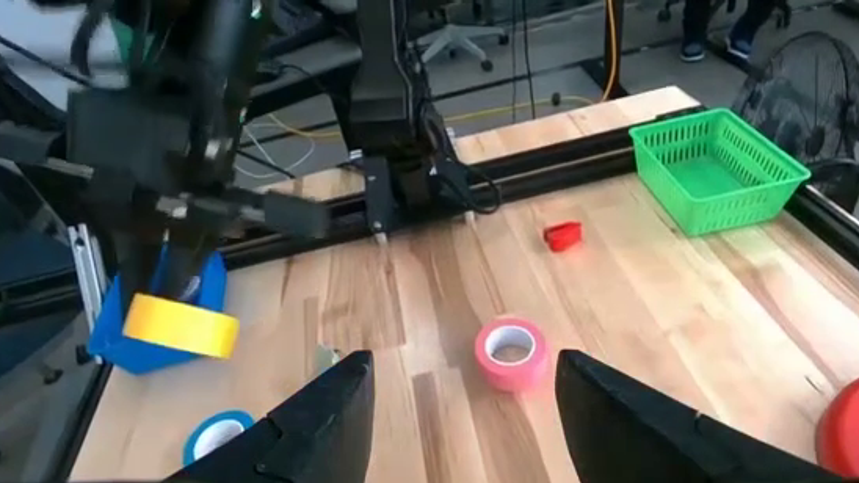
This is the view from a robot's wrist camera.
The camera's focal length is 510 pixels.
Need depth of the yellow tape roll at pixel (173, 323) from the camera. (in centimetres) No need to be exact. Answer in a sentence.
The yellow tape roll at pixel (173, 323) sits 28 cm from the camera.
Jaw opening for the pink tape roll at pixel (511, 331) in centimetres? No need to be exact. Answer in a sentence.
The width of the pink tape roll at pixel (511, 331) is 6 cm.
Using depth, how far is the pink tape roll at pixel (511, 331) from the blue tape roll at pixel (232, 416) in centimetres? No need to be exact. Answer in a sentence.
The straight-line distance between the pink tape roll at pixel (511, 331) and the blue tape roll at pixel (232, 416) is 25 cm.
